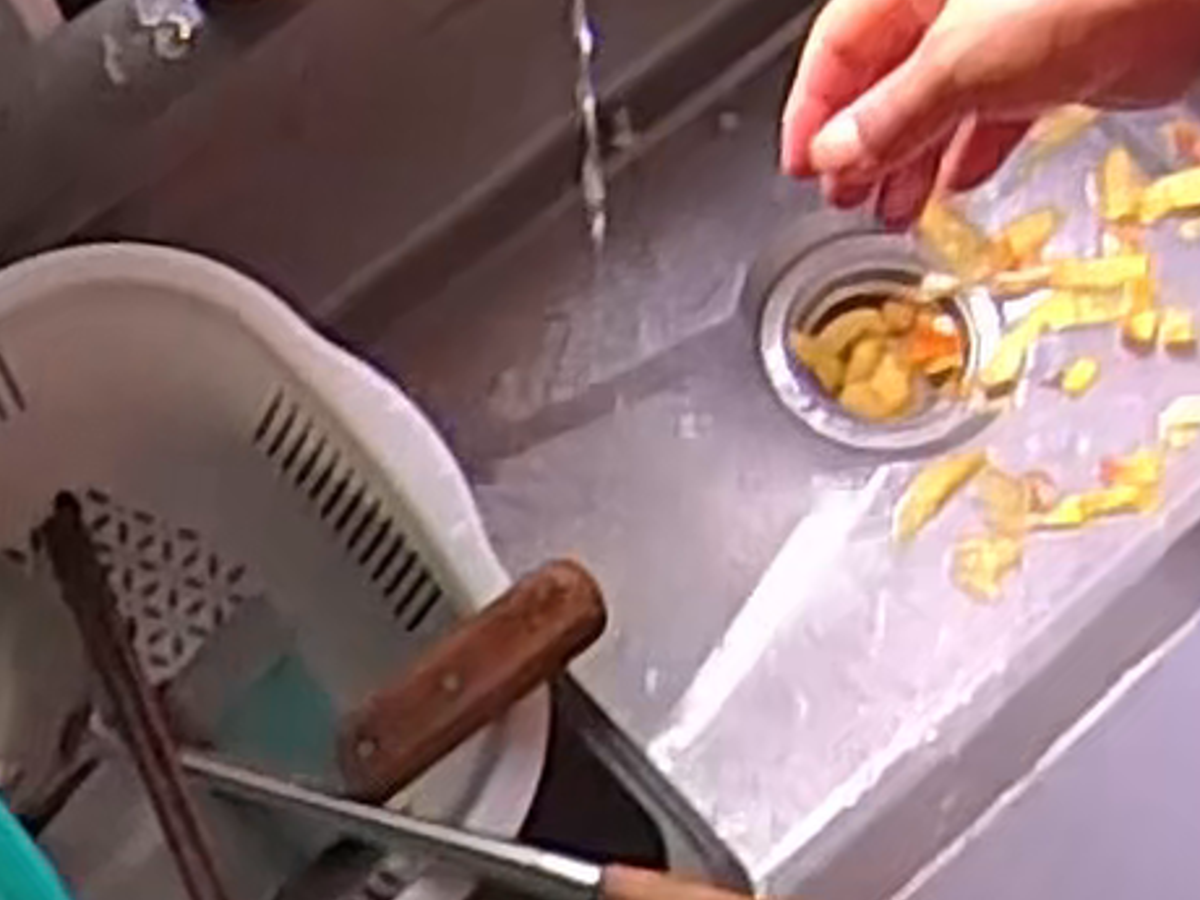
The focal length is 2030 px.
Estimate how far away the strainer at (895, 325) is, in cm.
89.2
